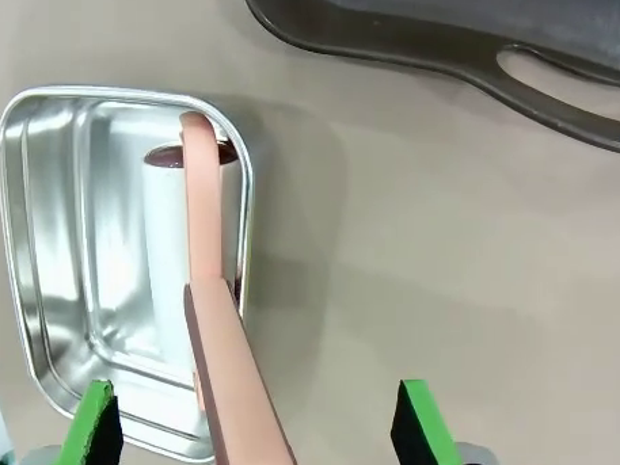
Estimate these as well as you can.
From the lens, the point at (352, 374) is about 26.1 cm away.
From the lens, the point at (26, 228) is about 21.9 cm away.
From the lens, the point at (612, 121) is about 15.9 cm away.
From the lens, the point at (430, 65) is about 17.4 cm away.
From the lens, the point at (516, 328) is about 23.0 cm away.
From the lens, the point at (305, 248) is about 24.2 cm away.
